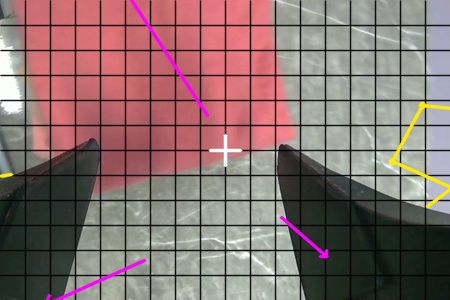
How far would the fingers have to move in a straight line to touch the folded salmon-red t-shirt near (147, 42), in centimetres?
Distance from the claw tips to the folded salmon-red t-shirt near (147, 42) is estimated at 15.1 cm.
